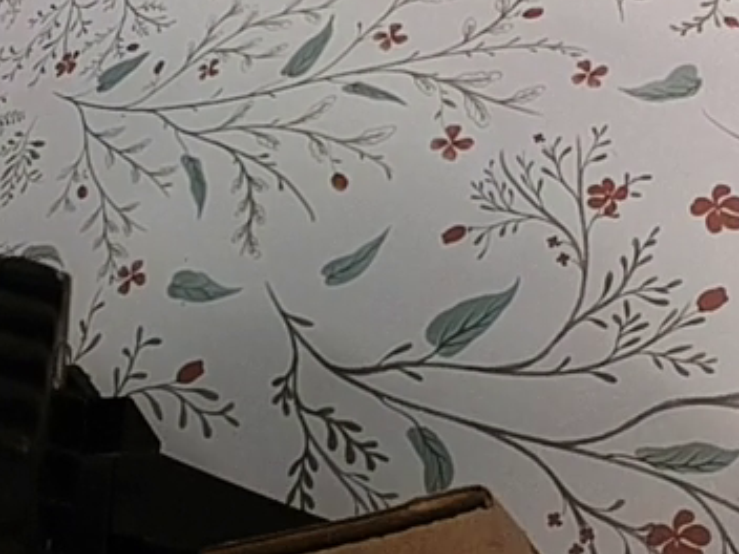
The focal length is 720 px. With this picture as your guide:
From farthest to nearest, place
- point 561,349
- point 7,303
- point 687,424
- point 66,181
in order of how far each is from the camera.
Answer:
1. point 66,181
2. point 561,349
3. point 687,424
4. point 7,303

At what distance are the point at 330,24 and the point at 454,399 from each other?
0.566ft

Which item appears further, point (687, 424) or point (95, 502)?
point (687, 424)

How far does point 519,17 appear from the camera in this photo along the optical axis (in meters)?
0.257

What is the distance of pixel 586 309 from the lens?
0.201 metres

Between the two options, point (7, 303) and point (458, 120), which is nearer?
point (7, 303)

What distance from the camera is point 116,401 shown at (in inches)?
6.44

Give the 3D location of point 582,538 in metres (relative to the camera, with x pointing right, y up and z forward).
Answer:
(0.056, -0.068, 0.174)

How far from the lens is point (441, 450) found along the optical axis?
0.198 m

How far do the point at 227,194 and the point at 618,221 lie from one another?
14.4 cm

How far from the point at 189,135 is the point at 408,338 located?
0.140 meters

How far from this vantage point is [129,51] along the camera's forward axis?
339 millimetres

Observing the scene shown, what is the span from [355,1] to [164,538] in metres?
0.239

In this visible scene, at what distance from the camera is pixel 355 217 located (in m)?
0.244

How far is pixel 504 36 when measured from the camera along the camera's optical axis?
255 mm

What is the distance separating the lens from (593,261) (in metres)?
0.206

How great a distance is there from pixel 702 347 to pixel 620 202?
0.052 meters

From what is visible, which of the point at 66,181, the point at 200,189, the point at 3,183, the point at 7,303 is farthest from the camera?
the point at 3,183

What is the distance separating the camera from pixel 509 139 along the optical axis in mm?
235

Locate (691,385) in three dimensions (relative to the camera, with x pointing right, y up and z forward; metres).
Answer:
(0.088, -0.029, 0.181)

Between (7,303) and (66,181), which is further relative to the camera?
(66,181)

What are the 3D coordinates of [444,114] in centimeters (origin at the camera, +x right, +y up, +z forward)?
(2.7, 5.8, 25.0)

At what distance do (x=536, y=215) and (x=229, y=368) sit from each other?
0.112m
